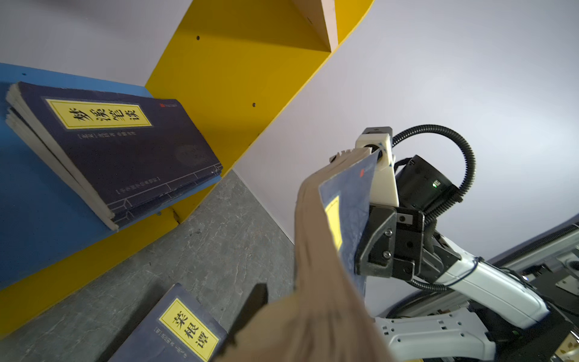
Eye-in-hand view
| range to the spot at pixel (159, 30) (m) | 0.476 |
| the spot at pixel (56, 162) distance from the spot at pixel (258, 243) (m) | 0.430 |
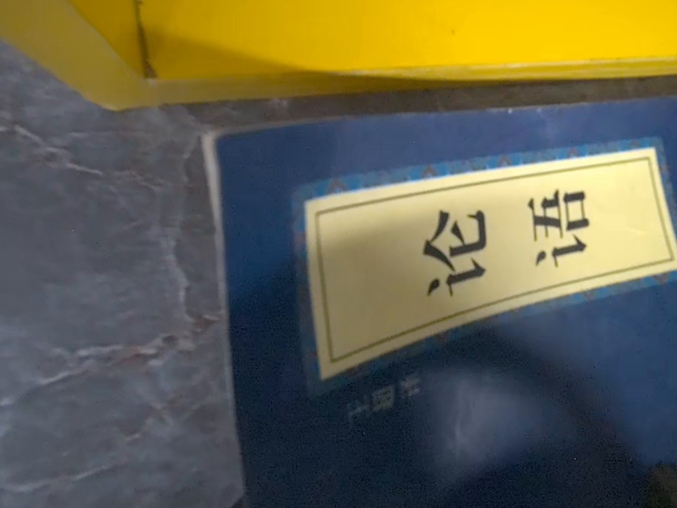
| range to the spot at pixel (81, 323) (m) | 0.107 |
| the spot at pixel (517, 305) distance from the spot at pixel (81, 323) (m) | 0.088 |
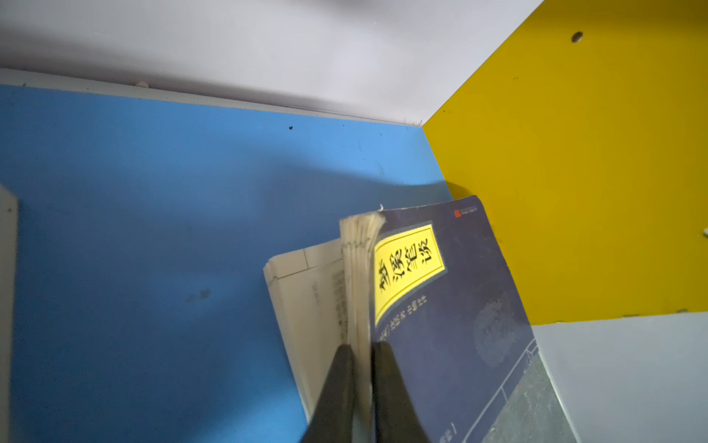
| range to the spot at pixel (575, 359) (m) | 0.440 |
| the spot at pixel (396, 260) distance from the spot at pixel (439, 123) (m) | 0.171 |
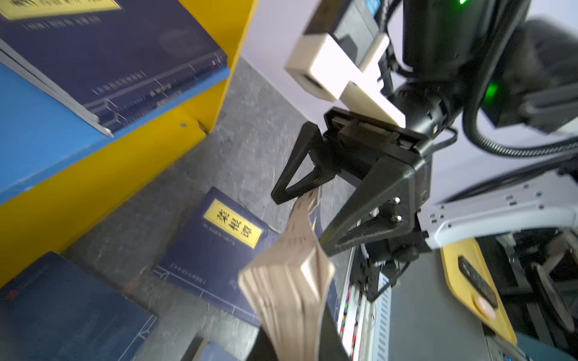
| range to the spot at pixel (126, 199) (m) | 0.286 |
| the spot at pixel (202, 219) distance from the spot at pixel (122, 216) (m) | 0.101 |
